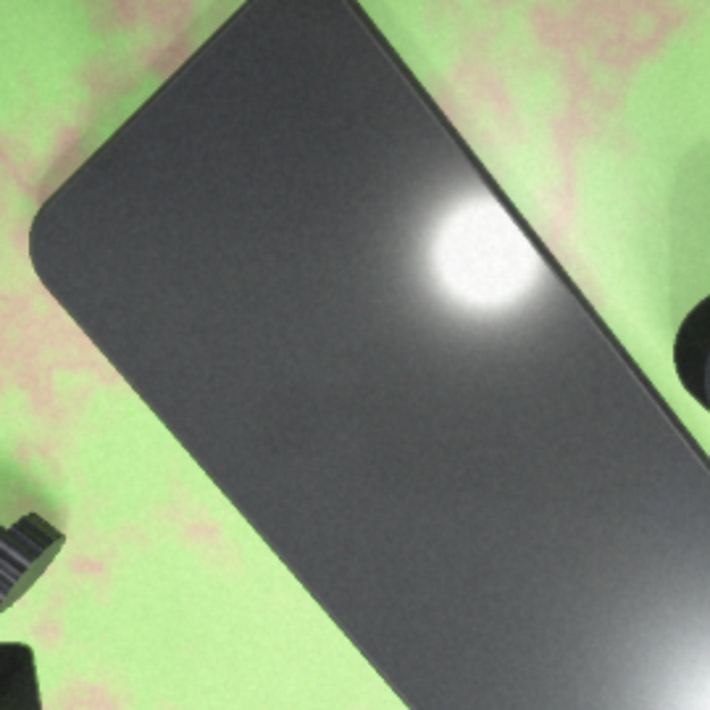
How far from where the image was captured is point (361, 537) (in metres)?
0.158

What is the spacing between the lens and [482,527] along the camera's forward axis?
15.4 centimetres

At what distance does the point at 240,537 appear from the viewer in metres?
0.171

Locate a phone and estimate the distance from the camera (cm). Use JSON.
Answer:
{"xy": [422, 408], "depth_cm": 15.3}

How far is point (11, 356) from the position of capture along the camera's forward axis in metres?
0.173

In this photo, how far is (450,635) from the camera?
158 millimetres

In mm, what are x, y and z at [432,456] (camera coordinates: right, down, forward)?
(14, 19, 154)

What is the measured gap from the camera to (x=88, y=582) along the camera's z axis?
0.178 meters

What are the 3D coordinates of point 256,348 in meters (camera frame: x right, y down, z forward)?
(-0.018, 0.000, 0.156)

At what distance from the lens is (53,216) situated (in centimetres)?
15.8

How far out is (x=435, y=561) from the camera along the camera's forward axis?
0.157 metres
